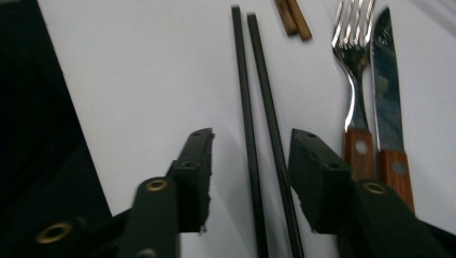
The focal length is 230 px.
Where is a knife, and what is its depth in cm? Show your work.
Pixel: (388, 87)
Opposite edges: (375, 114), (400, 111)
Span in pixels = √((400 - 375)² + (114 - 111)²) = 25 px
Real span ≈ 1.4 cm
Distance = focal length × real span / span in pixels = 230 × 1.4 / 25 = 12.9 cm
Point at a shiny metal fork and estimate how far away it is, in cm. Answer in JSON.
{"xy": [351, 70], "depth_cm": 14.3}
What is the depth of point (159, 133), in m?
0.136
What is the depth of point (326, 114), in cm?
13.5
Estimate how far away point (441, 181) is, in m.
0.118
